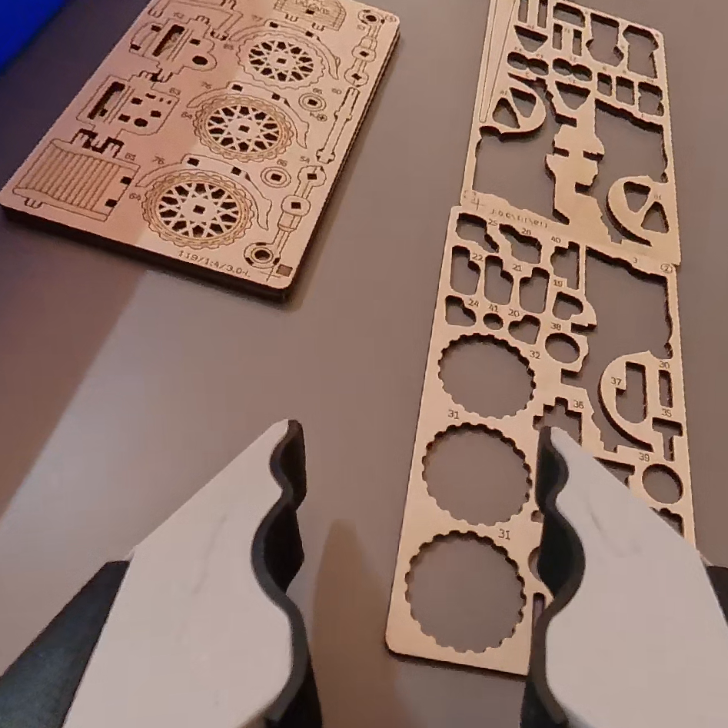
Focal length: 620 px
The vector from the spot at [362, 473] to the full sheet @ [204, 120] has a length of 15 cm.
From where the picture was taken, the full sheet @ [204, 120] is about 25 cm away.
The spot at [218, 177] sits 23 cm from the camera.
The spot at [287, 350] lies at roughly 20 cm from the camera.
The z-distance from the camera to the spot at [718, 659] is 7 cm.
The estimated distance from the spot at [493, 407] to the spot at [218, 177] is 12 cm.
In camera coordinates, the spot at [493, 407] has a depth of 20 cm.
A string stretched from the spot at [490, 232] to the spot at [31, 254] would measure 15 cm.
